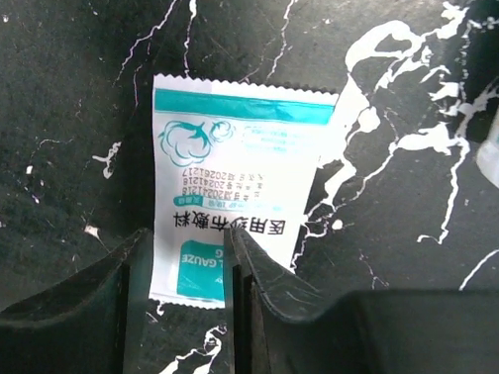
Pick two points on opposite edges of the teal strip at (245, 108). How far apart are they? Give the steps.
Real span ≈ 5.9 cm
Edge pixels: (155, 100), (329, 116)
Span in pixels = √((329 - 155)² + (116 - 100)²) = 175 px
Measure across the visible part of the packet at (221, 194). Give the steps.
Real span ≈ 5.7 cm
Edge pixels: (156, 188), (305, 203)
Span in pixels = √((305 - 156)² + (203 - 188)²) = 150 px
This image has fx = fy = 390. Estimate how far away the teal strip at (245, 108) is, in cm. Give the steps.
Depth = focal length · real span / span in pixels = 390 · 5.9 / 175 = 13.1 cm
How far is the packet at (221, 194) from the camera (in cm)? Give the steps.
Depth = focal length · real span / span in pixels = 390 · 5.7 / 150 = 14.8 cm
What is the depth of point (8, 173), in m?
0.147
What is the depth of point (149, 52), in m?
0.123
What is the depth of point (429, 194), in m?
0.145
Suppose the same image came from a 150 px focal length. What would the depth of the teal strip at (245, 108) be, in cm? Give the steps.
Depth = focal length · real span / span in pixels = 150 · 5.9 / 175 = 5.1 cm
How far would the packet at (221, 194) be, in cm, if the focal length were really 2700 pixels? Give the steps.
Depth = focal length · real span / span in pixels = 2700 · 5.7 / 150 = 102.6 cm
